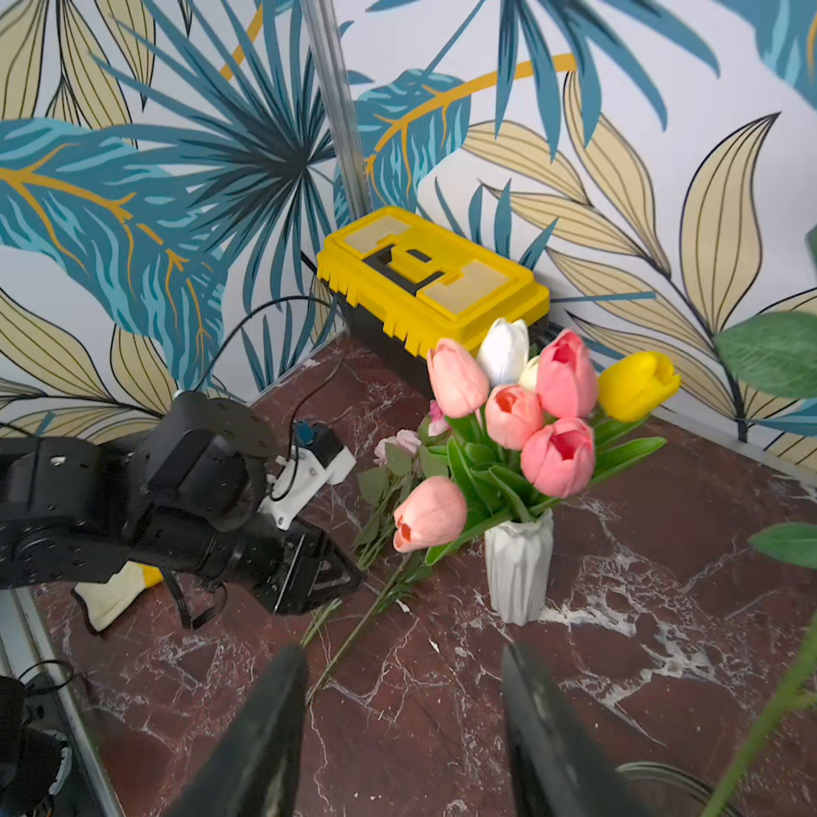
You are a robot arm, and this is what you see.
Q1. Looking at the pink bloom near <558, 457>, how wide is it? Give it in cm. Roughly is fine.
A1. Around 4 centimeters.

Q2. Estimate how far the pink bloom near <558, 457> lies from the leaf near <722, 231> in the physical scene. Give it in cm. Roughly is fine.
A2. Around 42 centimeters.

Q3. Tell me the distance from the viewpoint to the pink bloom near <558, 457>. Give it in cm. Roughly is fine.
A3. Around 23 centimeters.

